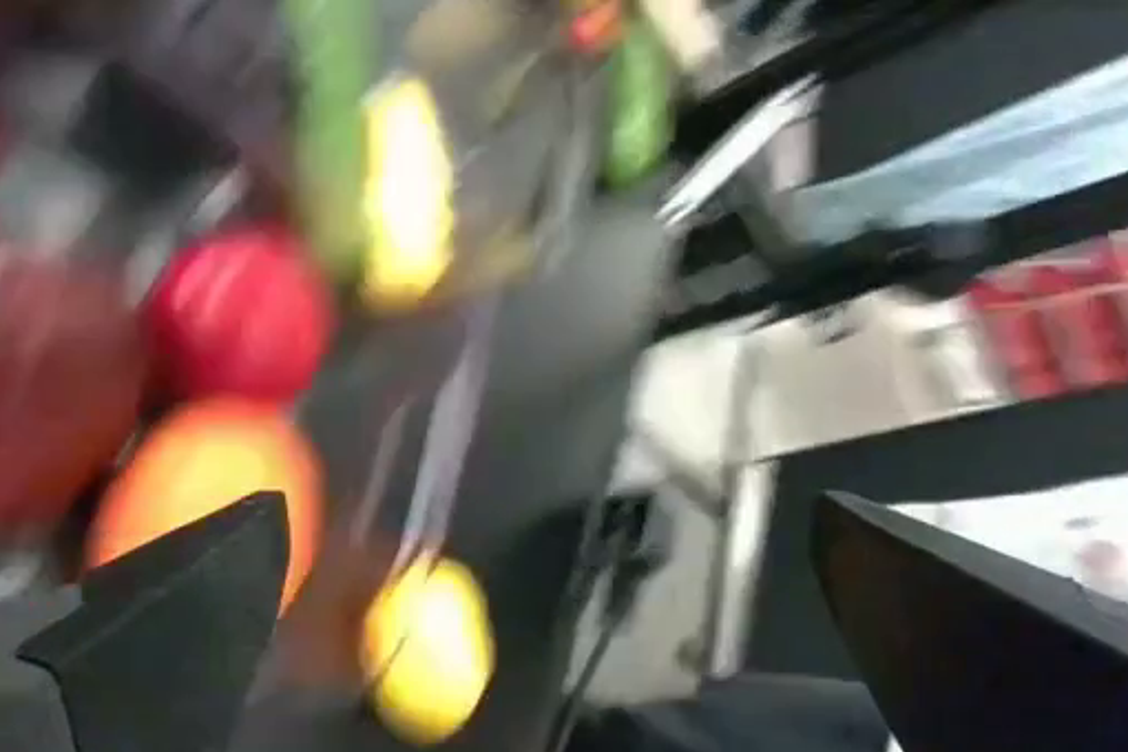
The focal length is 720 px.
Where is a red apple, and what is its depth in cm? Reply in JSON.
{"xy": [239, 299], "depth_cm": 25.1}
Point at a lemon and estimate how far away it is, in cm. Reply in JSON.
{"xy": [427, 638], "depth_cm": 29.8}
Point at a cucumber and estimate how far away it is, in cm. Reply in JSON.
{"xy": [644, 69], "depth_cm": 57.0}
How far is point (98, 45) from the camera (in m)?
0.292
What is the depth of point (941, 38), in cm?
57.7
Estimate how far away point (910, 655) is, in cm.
8.5
